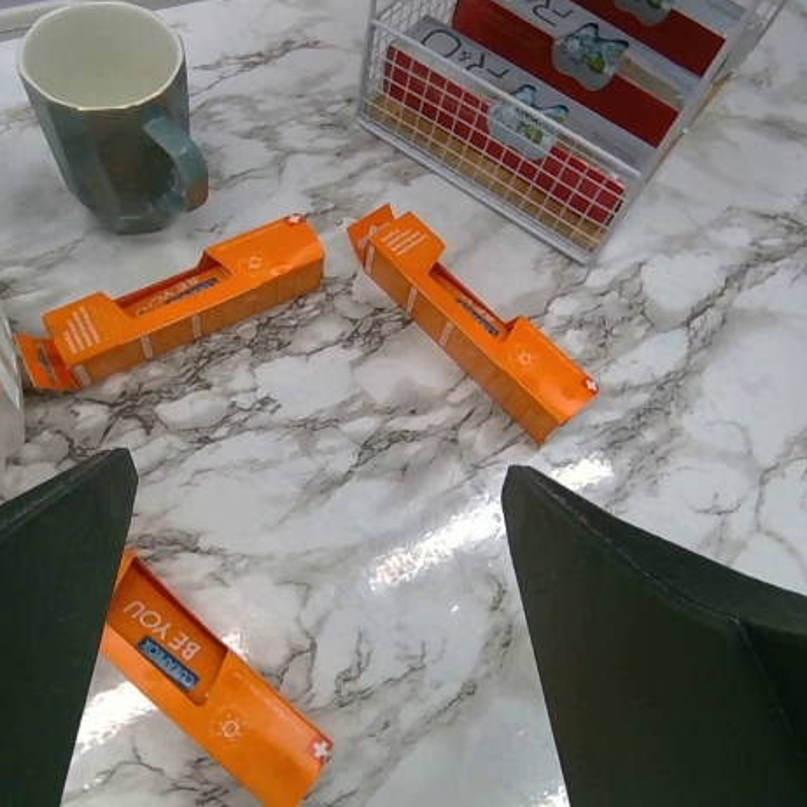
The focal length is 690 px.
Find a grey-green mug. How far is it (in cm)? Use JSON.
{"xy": [102, 63], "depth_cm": 36.9}
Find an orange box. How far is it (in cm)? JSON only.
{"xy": [512, 359], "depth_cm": 38.3}
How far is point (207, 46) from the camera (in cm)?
52.1
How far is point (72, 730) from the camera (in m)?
0.120
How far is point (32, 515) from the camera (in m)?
0.110
